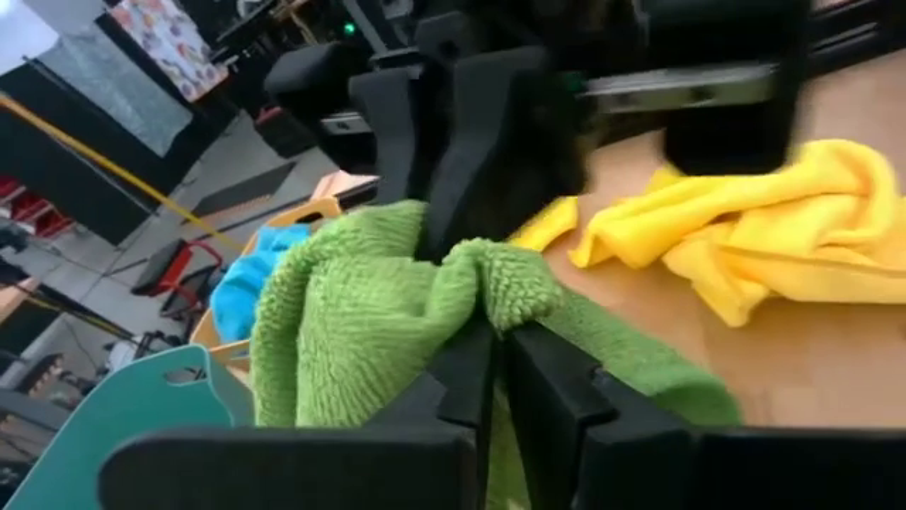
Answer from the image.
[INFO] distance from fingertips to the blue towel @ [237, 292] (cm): 45
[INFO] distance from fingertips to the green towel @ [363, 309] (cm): 3
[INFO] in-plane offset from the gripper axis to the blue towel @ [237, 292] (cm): left: 24, then down: 14
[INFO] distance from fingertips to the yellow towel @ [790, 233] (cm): 24
